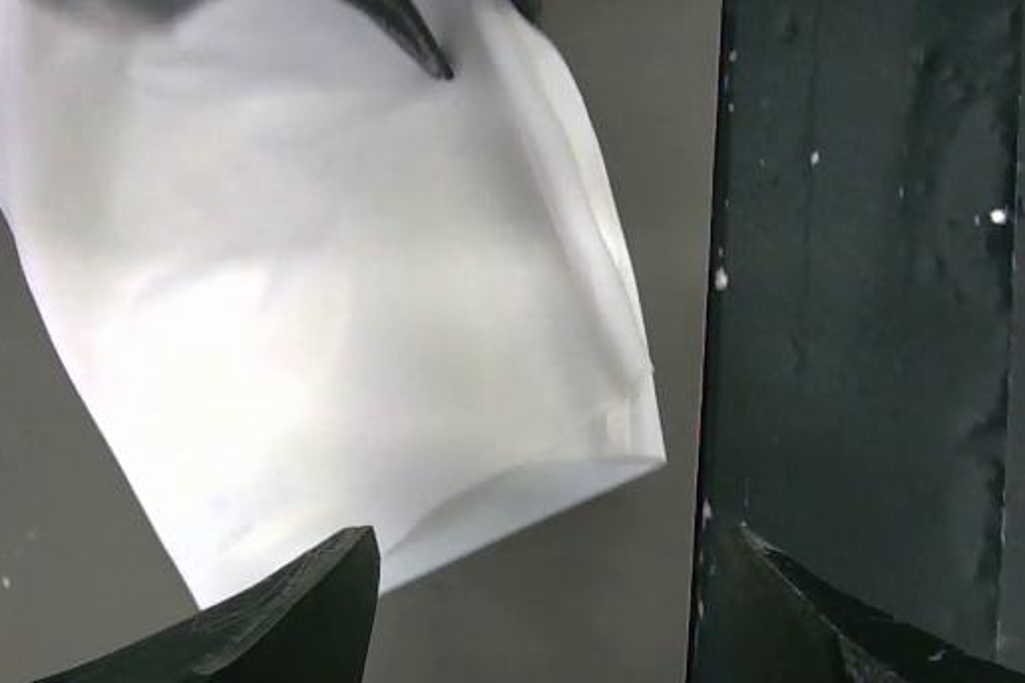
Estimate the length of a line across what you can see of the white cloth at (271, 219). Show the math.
Physical size ≈ 15.9 cm
Edge pixels: (46, 321), (572, 83)
Size in pixels = √((572 − 46)² + (321 − 83)²) = 577 px
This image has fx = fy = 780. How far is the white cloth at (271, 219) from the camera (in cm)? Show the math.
Distance = focal length × physical size / size in pixels = 780 × 15.9 / 577 = 21.5 cm
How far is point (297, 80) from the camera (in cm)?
20.5
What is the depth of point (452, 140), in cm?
19.5
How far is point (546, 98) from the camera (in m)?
0.190
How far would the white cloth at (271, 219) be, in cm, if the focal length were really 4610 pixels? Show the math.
Distance = focal length × physical size / size in pixels = 4610 × 15.9 / 577 = 127.0 cm
